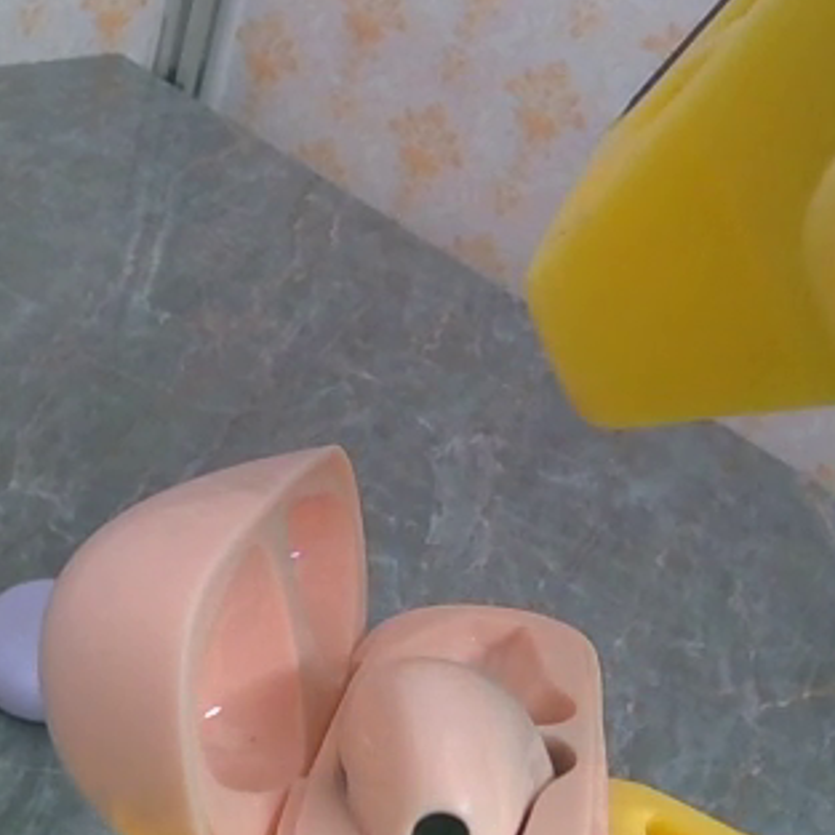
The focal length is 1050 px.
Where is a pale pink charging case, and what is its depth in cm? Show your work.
Position in the image: (204, 652)
Edges: (70, 772), (604, 772)
Size in the image = 604 - 70 = 534 px
Physical size: about 3.6 cm
Distance from the camera = focal length * physical size / size in the image = 1050 * 3.6 / 534 = 7.1 cm
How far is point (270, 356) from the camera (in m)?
0.511
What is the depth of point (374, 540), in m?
0.434
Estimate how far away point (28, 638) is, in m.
0.315
